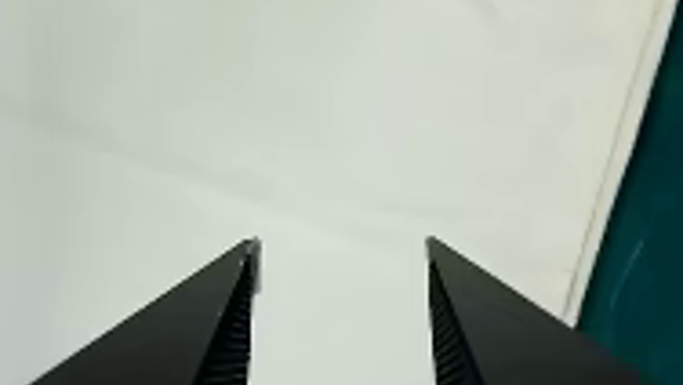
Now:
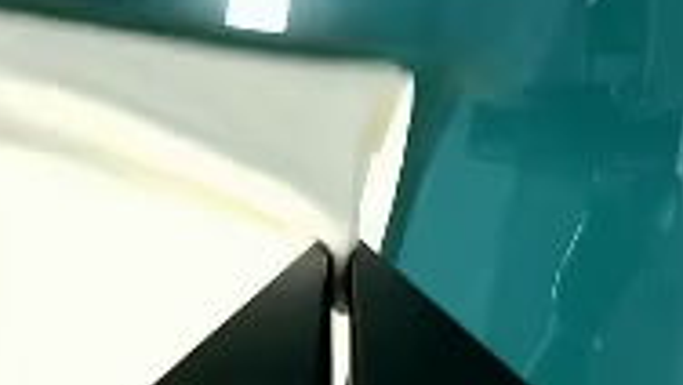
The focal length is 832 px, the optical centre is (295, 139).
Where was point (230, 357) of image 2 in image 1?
on the gripper
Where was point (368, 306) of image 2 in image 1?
on the gripper
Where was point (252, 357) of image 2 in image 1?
on the gripper
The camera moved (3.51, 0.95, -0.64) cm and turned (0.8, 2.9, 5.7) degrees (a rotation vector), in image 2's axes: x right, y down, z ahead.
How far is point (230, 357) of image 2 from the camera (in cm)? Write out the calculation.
In image 1: it moves with the camera, so can't triangulate
Depth ≈ 11.4 cm
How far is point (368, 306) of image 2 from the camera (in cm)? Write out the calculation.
In image 1: it moves with the camera, so can't triangulate
Depth ≈ 13.4 cm
